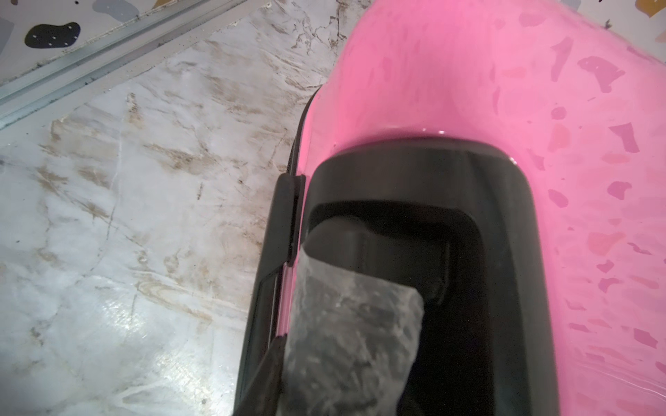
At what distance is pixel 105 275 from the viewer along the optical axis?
0.718 feet

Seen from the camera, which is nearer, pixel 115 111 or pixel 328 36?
pixel 115 111

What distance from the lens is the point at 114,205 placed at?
226 millimetres

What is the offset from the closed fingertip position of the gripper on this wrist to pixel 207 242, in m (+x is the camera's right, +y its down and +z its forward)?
(-0.130, -0.023, 0.152)

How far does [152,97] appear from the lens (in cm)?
24.5

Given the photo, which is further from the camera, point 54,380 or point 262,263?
point 54,380

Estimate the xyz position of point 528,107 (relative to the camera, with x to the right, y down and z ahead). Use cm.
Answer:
(6.6, -3.3, 7.7)

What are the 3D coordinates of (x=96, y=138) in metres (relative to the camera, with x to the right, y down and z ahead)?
(-0.227, -0.069, 0.227)

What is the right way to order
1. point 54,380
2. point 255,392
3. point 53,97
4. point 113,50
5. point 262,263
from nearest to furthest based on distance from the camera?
1. point 255,392
2. point 262,263
3. point 54,380
4. point 53,97
5. point 113,50

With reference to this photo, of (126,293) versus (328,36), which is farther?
(328,36)

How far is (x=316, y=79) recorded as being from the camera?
305 mm

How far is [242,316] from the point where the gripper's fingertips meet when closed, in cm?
18.9

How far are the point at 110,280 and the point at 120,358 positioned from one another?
0.223 feet

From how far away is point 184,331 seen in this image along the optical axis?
0.23 metres

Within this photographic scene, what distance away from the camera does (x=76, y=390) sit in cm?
20.5

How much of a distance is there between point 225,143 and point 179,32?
0.443 ft

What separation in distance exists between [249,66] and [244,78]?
0.02 metres

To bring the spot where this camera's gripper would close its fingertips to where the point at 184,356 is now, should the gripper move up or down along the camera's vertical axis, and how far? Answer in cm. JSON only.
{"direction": "down", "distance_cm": 8.2}

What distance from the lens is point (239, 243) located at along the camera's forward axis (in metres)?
0.26

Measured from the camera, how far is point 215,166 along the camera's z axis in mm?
257

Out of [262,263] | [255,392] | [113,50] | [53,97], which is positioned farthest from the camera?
[113,50]

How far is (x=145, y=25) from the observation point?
27.0 cm

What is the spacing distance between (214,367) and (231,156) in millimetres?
209

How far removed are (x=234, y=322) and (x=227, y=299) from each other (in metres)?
0.03

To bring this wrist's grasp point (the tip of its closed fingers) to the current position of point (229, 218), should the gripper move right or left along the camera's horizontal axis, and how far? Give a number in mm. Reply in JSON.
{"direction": "left", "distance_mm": 110}

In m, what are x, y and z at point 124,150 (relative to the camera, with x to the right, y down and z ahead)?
(-0.205, -0.060, 0.233)

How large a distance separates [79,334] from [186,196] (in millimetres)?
144
